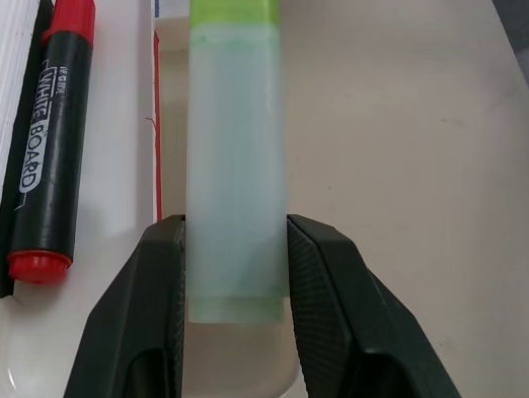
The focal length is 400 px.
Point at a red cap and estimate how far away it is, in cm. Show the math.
Position in the image: (73, 15)
Endpoints: (54, 14), (93, 16)
Size in the image = sqrt((93 - 54)^2 + (16 - 14)^2) = 39 px
True size ≈ 1.5 cm
Depth = focal length * true size / size in the image = 400 * 1.5 / 39 = 15.4 cm
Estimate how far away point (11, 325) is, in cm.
11.0
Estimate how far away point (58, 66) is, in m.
0.137
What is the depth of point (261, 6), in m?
0.105
